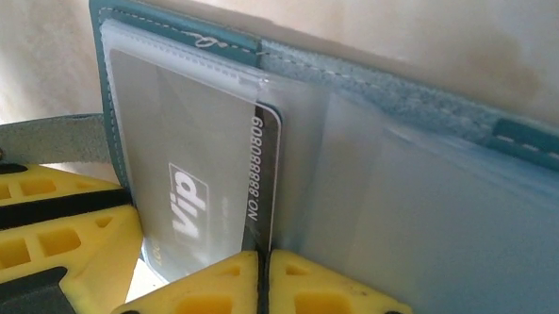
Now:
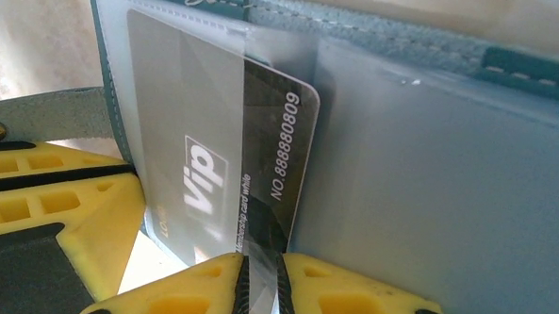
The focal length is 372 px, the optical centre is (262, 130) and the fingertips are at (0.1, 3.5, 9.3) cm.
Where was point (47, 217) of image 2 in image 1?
[48, 260]
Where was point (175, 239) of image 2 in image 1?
[167, 266]
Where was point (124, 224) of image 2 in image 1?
[125, 258]
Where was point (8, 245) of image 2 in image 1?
[9, 296]
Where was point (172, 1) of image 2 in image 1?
[180, 41]
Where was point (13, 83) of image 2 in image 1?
[0, 96]
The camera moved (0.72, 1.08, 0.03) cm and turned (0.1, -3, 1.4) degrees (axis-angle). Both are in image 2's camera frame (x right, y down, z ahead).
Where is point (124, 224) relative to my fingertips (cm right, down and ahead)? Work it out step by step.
Match in image 1: (125, 258)
Lens distortion: small
Corrected for the turn = (125, 258) rotated by (-0.1, 3, -1.4) degrees = (150, 260)
Parallax in y = 260 - 224 = 36 px
Pixels from centre = 260 - 130 = 130 px
Depth = (focal length × move down - pixels from centre × move ahead) / parallax = (372 × 1.08 - 130 × 0.03) / 36 = (401.76 - 3.9) / 36 = 397.86 / 36 = 11.1 cm
Right of the camera = (x - centre x) × depth / focal length = (124 - 262) × 11.1 / 372 = -4.1 cm
Down from the camera = (y - centre y) × depth / focal length = (224 - 130) × 11.1 / 372 = 2.8 cm
Offset = (right, down, depth) - fingertips = (-4.1, 2.8, 11.1) - (0.1, 3.5, 9.3) = (-4.2, -0.7, 1.8) cm
Would the fingertips close on that exact spot? no
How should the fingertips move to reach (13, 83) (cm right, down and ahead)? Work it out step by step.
Match in image 1: (0, 96)
Lens distortion: small
Corrected for the turn = (0, 96) rotated by (-0.1, 3, -1.4) degrees = (27, 104)
Parallax in y = 104 - 83 = 21 px
Pixels from centre = 104 - 130 = -26 px
Depth = (focal length × move down - pixels from centre × move ahead) / parallax = (372 × 1.08 - (-26) × 0.03) / 21 = (401.76 - (-0.78)) / 21 = 402.54 / 21 = 19.2 cm
Right of the camera ≈ -13.0 cm
Down from the camera ≈ -2.5 cm
Offset = (right, down, depth) - fingertips = (-13.0, -2.5, 19.2) - (0.1, 3.5, 9.3) = (-13.1, -6.0, 9.9) cm
Would the fingertips close on that exact spot? no
